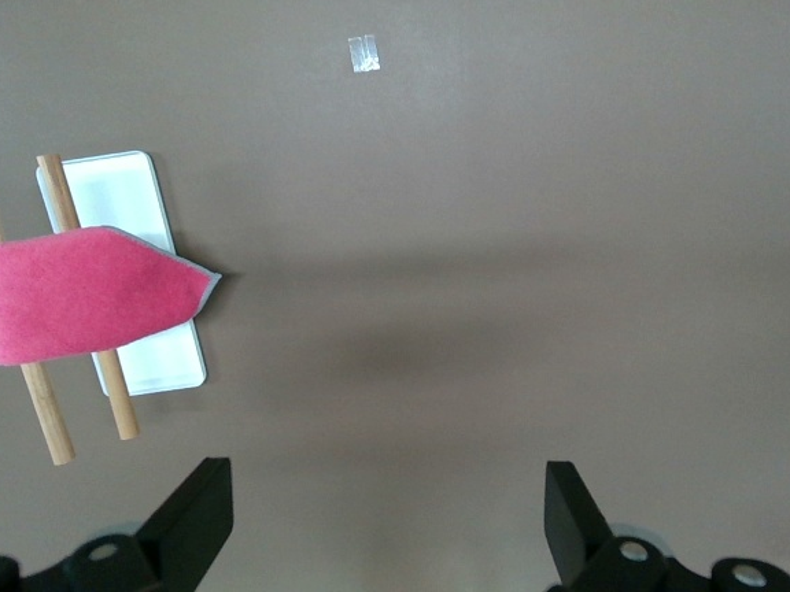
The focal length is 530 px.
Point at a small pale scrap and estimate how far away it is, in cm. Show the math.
Pixel: (365, 55)
Edges: (360, 36), (367, 71)
Size in pixels = sqrt((367 - 360)^2 + (71 - 36)^2) = 36 px
True size ≈ 3.1 cm
Distance = focal length * true size / size in pixels = 530 * 3.1 / 36 = 45.6 cm
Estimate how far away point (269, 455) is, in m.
0.575
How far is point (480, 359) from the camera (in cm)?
55.5
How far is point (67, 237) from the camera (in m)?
0.402
